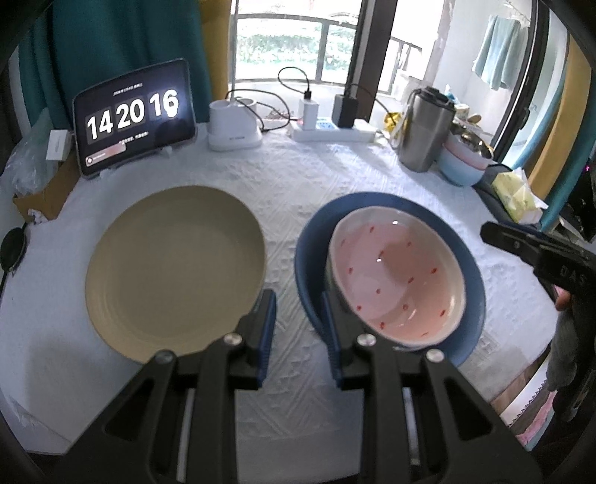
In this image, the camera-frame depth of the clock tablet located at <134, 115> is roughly twenty-nine centimetres.
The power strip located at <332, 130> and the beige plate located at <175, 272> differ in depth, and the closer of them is the beige plate.
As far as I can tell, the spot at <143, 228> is twenty-two centimetres from the camera.
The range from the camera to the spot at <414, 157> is thirty-eight centimetres.
